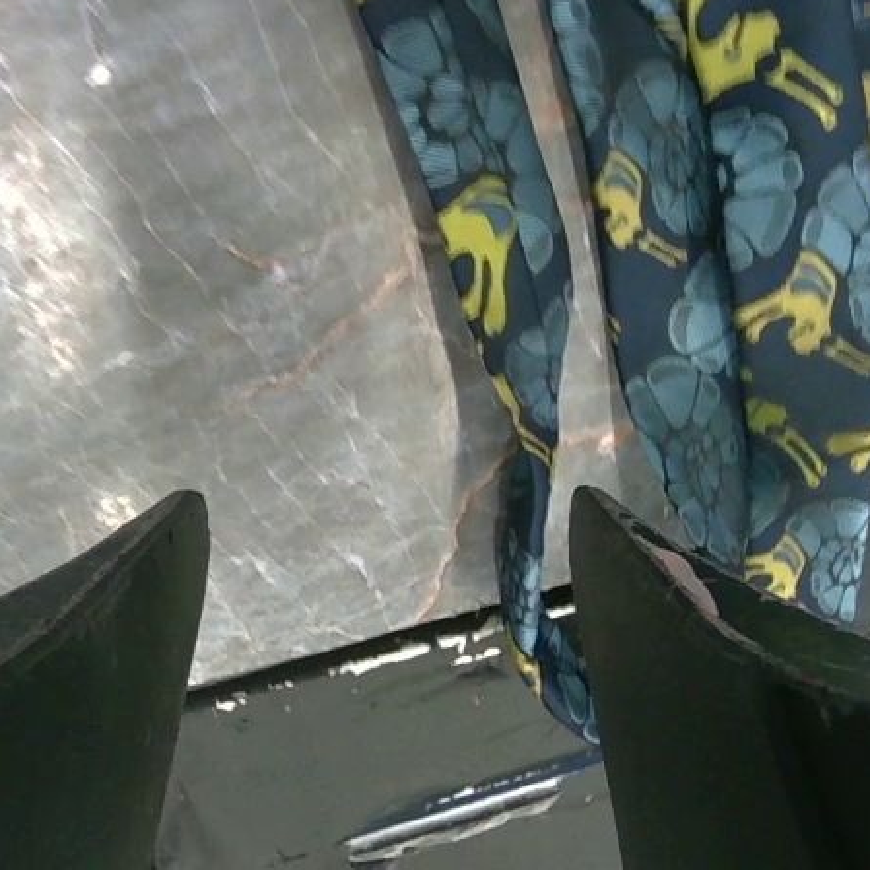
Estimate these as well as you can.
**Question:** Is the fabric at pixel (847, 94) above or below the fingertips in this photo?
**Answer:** above

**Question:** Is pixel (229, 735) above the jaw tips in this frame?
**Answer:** no

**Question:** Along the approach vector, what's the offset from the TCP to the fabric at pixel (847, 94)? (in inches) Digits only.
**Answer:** 3.5

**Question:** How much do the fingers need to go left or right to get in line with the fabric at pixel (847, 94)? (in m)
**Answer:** right 0.103

